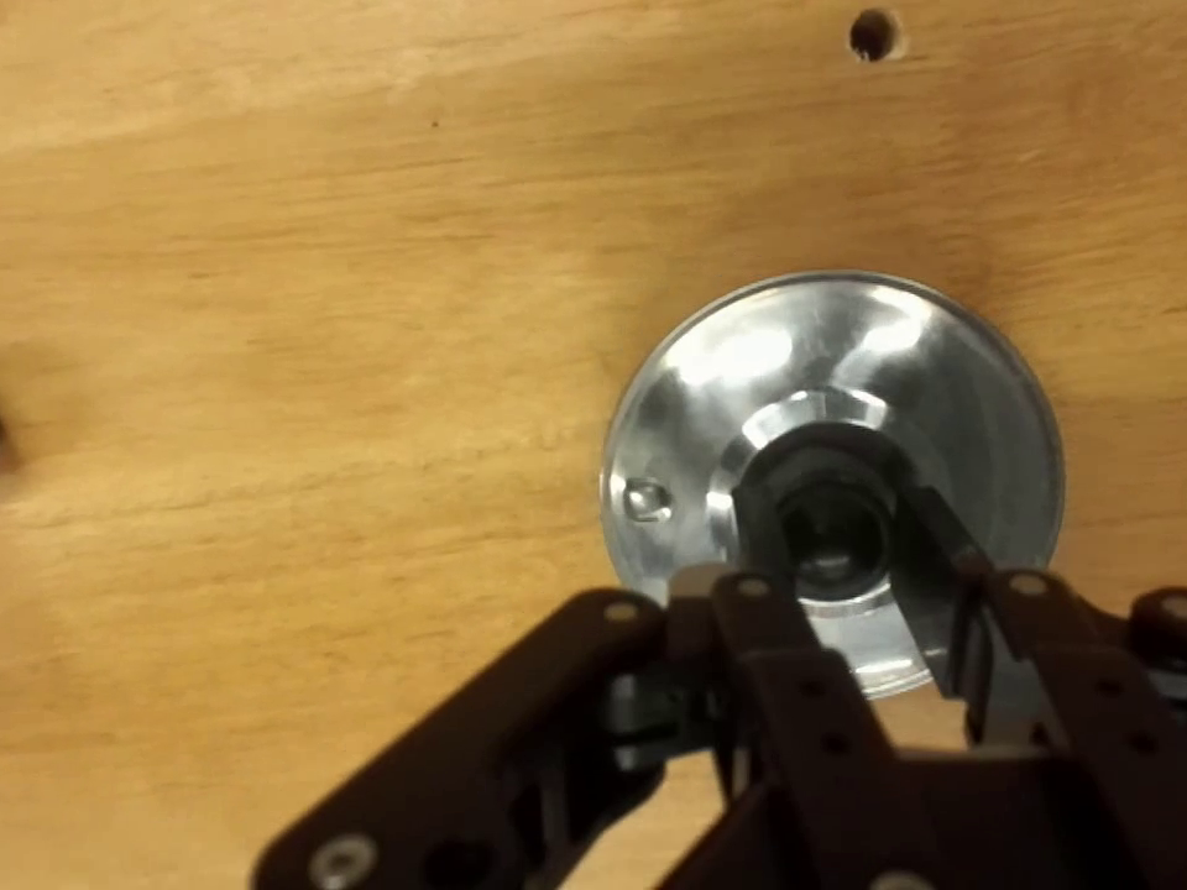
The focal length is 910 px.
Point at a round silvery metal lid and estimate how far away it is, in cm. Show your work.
Pixel: (827, 347)
Edge pixels: (605, 448), (1049, 408)
Span in the image = sqrt((1049 - 605)^2 + (448 - 408)^2) = 446 px
Real span: about 9.3 cm
Depth = focal length * real span / span in the image = 910 * 9.3 / 446 = 19.0 cm
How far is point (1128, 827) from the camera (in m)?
0.077
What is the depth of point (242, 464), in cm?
22.2
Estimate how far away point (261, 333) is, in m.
0.210
